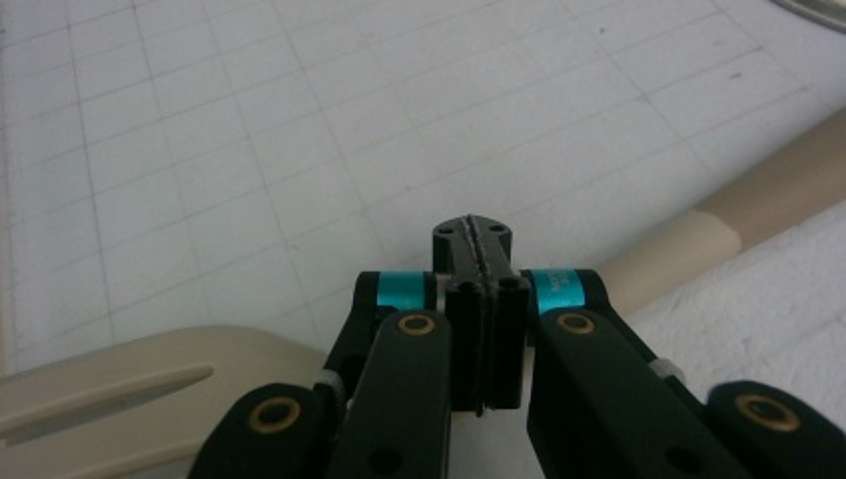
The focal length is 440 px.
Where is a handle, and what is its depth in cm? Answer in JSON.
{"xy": [787, 178], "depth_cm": 11.4}
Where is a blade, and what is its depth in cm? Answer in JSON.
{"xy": [120, 388], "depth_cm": 8.9}
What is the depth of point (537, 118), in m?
0.133
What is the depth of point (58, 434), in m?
0.084
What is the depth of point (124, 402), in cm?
8.9
